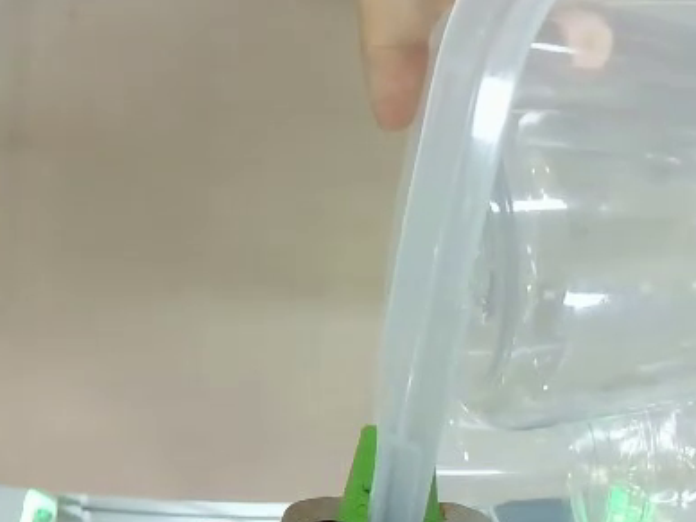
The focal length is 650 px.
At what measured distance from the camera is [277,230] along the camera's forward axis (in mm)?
374

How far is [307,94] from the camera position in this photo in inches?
13.46

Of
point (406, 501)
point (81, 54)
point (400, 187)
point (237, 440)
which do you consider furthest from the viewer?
point (237, 440)

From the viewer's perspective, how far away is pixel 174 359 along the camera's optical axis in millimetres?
402

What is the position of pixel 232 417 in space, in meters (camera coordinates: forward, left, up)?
(0.429, 0.079, -0.106)

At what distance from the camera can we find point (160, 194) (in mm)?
354

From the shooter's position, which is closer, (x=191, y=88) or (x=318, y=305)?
(x=191, y=88)

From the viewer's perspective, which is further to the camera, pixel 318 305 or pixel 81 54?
pixel 318 305

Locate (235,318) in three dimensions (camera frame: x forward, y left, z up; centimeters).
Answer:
(39.5, 6.9, -3.5)

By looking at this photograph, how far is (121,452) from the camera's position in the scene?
429mm

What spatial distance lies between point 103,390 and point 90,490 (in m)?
0.10

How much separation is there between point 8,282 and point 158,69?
0.525ft

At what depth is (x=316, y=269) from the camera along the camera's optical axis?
0.39m

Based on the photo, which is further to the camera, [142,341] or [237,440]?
[237,440]

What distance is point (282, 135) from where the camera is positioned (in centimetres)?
35.0

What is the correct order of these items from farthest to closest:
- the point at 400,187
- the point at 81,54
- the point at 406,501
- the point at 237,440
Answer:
1. the point at 237,440
2. the point at 400,187
3. the point at 81,54
4. the point at 406,501

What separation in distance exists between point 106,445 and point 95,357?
7.6 cm

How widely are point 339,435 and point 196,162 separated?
0.22 metres

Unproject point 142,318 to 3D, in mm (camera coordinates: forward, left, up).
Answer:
(385, 126, -34)

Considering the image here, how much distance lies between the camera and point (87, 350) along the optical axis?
1.277 feet

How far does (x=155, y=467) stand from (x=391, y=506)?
37.7 cm

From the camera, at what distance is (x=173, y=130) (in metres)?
0.34

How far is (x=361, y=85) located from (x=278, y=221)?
91 millimetres
